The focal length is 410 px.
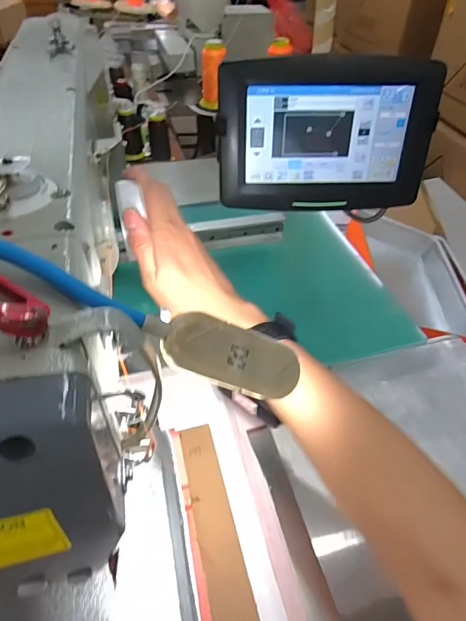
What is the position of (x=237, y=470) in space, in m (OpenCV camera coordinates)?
(0.004, 0.151, 0.390)

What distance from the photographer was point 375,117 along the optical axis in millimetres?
392

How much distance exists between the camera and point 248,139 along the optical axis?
0.40 m

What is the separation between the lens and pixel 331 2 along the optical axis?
78.9 cm

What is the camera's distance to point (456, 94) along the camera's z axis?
4.376ft

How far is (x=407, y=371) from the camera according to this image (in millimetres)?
474

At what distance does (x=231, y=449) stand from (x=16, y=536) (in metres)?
0.25

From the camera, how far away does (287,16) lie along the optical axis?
1814mm

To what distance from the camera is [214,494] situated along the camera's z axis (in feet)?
1.23

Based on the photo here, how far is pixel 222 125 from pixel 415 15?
5.651 ft

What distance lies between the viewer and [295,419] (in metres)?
0.29

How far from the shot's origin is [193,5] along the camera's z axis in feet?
4.53

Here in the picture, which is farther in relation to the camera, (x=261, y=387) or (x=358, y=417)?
(x=358, y=417)

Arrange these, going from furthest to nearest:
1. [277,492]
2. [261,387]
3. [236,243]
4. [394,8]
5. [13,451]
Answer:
[394,8] > [236,243] > [277,492] > [261,387] > [13,451]

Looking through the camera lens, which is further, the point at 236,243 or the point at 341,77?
the point at 236,243

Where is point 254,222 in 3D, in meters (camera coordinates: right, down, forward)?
(0.032, -0.128, 0.604)

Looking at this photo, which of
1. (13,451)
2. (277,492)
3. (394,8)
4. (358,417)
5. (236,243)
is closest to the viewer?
(13,451)

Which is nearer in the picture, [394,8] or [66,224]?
[66,224]

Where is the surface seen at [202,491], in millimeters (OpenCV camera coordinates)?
(-27, 164, 375)

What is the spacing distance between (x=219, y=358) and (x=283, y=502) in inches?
8.82

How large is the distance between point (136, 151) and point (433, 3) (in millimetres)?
1313

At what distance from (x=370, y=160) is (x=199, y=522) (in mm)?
377

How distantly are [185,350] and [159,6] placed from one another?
2268 millimetres
